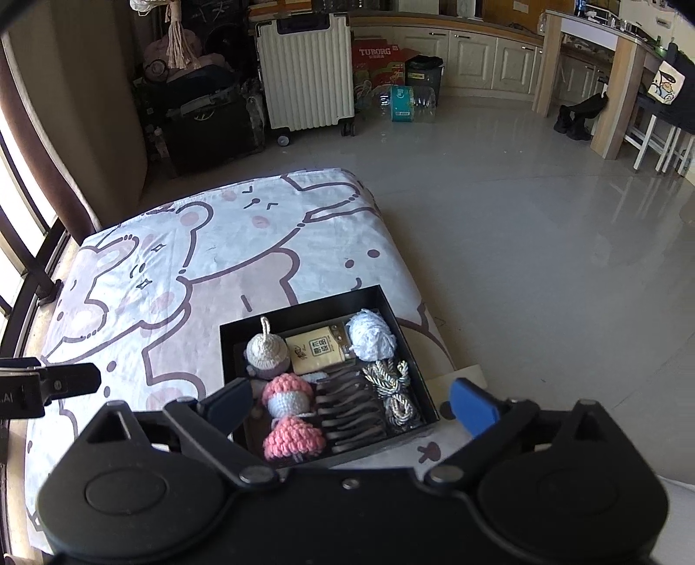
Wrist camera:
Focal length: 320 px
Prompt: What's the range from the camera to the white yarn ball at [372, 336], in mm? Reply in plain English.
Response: Along the camera's viewing axis, the white yarn ball at [372, 336] is 355 mm out.

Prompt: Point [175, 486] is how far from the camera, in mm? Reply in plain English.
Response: Along the camera's viewing axis, point [175, 486] is 47 mm out.

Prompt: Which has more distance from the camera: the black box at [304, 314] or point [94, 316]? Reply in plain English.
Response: Between point [94, 316] and the black box at [304, 314], the greater distance from the camera belongs to point [94, 316].

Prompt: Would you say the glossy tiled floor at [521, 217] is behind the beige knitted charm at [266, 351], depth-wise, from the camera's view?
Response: Yes.

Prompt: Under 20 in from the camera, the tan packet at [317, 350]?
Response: Yes.

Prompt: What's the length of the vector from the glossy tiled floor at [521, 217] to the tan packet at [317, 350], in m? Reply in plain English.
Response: The actual distance between the glossy tiled floor at [521, 217] and the tan packet at [317, 350] is close to 0.788 m.

